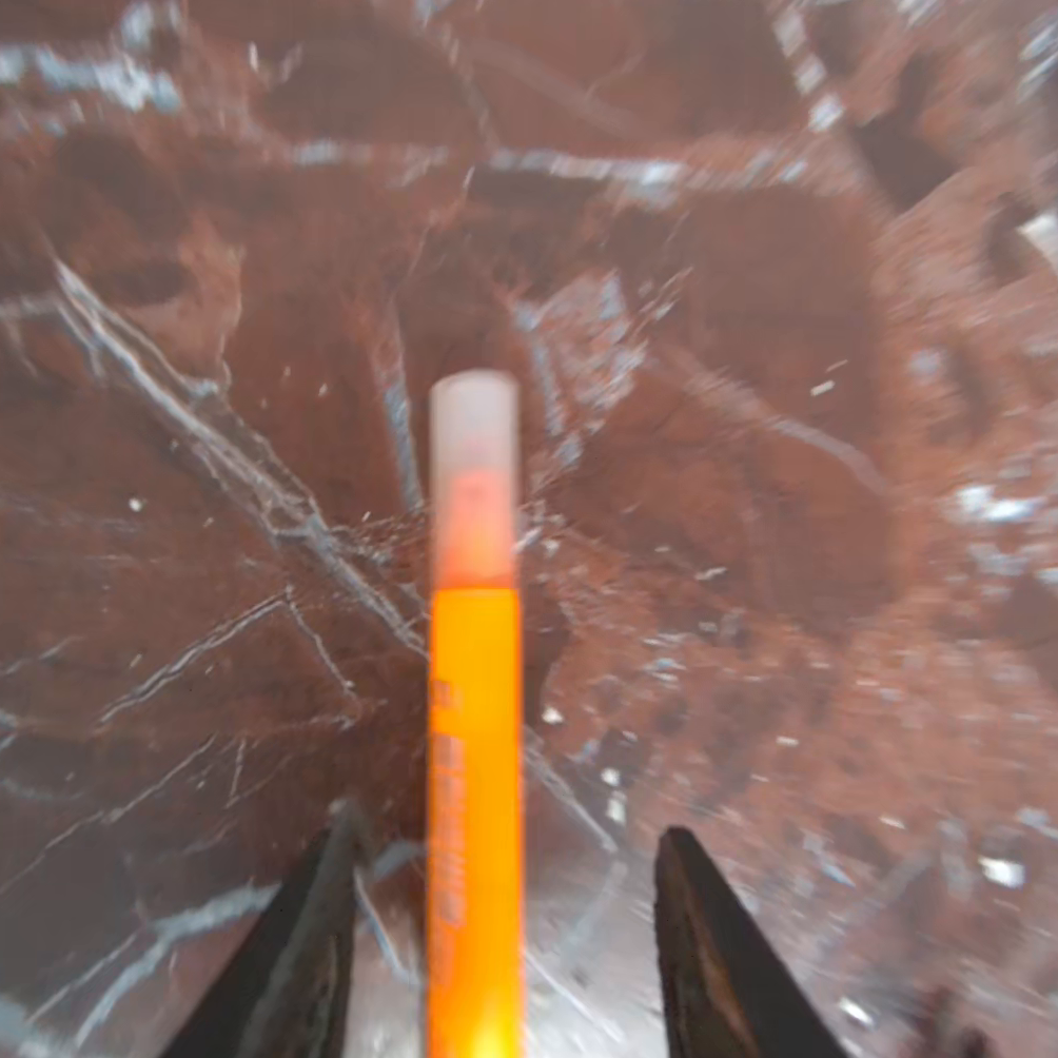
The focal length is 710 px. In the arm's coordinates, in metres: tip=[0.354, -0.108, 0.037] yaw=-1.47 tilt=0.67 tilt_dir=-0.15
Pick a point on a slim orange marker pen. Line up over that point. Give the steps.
Slim orange marker pen: pixel (477, 612)
Going straight down, the gripper lands at: (479, 837)
Offset right in the image: about 0.000 m
Offset up in the image: about 0.032 m
Image right, in the arm's axes = (cos(yaw), sin(yaw)) = (cos(-1.47), sin(-1.47)) = (0.101, -0.995)
Image up, in the arm's axes = (-sin(yaw), cos(yaw)) = (0.995, 0.101)
Move = offset right * image right + offset up * image up = 0.000 * (0.101, -0.995) + 0.032 * (0.995, 0.101) = (0.032, 0.003) m
Target = tip + move = (0.354, -0.108) + (0.032, 0.003) = (0.386, -0.105) m
Distance to move = sqrt(0.032^2 + 0.003^2) = 0.032 m
Lined up before moving (within 0.02 m)? 0.032 >= 0.02, so no
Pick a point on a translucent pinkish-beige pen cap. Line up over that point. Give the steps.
Translucent pinkish-beige pen cap: pixel (470, 397)
Going straight down, the gripper lands at: (479, 837)
Offset right in the image: about 0.000 m
Offset up in the image: about 0.068 m
Image right, in the arm's axes = (cos(yaw), sin(yaw)) = (cos(-1.47), sin(-1.47)) = (0.101, -0.995)
Image up, in the arm's axes = (-sin(yaw), cos(yaw)) = (0.995, 0.101)
Move = offset right * image right + offset up * image up = 0.000 * (0.101, -0.995) + 0.068 * (0.995, 0.101) = (0.068, 0.007) m
Target = tip + move = (0.354, -0.108) + (0.068, 0.007) = (0.422, -0.101) m
Distance to move = sqrt(0.068^2 + 0.007^2) = 0.068 m
Lined up before moving (within 0.02 m)? 0.068 >= 0.02, so no
